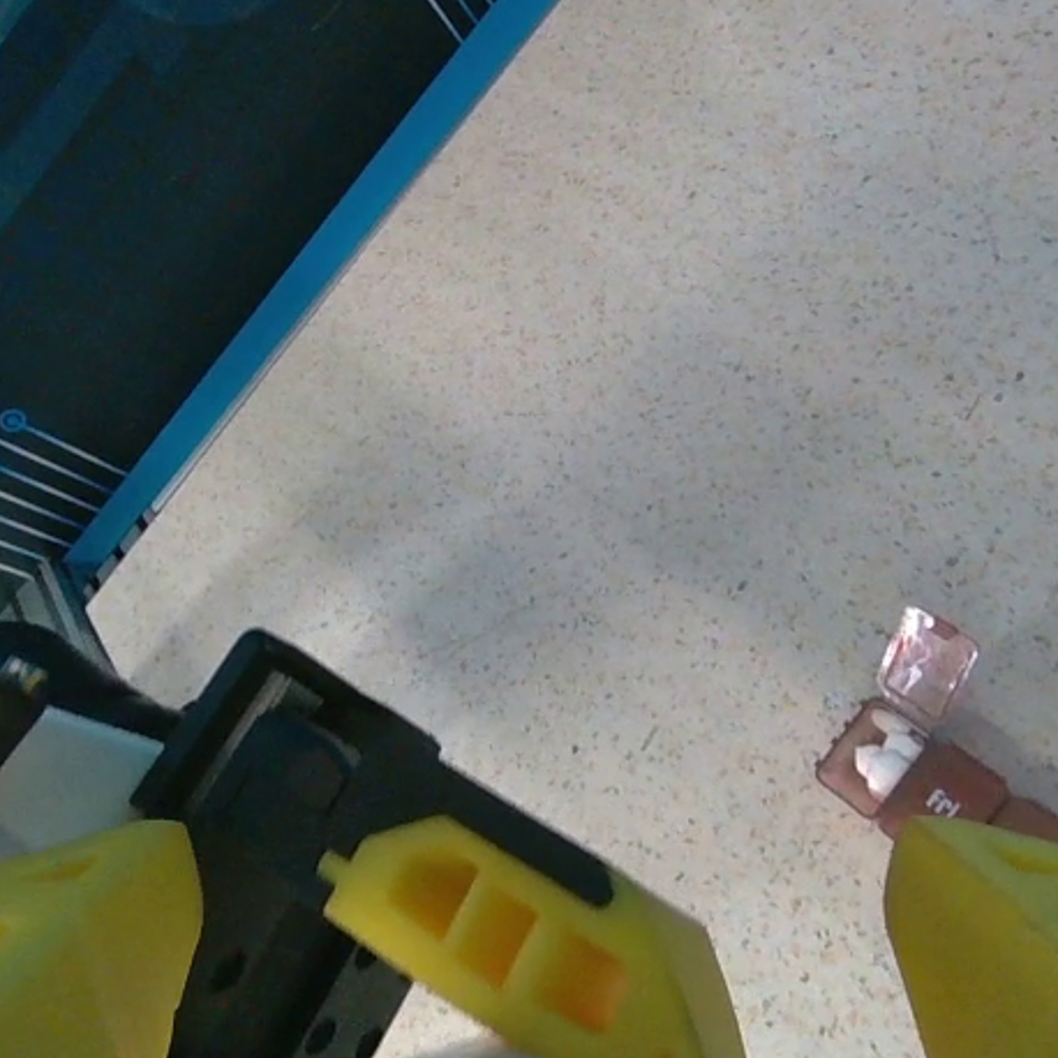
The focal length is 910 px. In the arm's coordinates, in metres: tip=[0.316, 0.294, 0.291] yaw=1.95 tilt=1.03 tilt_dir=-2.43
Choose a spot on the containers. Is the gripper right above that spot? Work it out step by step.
Containers: at (929, 775)
Spot straight below the gripper: (940, 956)
Error right in the picture ~ 0.011 m
Error up in the picture ~ 0.056 m
Picture right, in the arm's axes = (cos(yaw), sin(yaw)) = (cos(1.95), sin(1.95)) = (-0.370, 0.929)
Picture up, in the arm's axes = (-sin(yaw), cos(yaw)) = (-0.929, -0.370)
Move = error right * picture right + error up * picture up = 0.011 * (-0.370, 0.929) + 0.056 * (-0.929, -0.370) = (-0.056, -0.011) m
New position = tip + move = (0.316, 0.294) + (-0.056, -0.011) = (0.260, 0.283) m
Length of the move = sqrt((-0.056)**2 + (-0.011)**2) = 0.057 m
Lined up (within 0.02 m)? 0.057 >= 0.02, so no
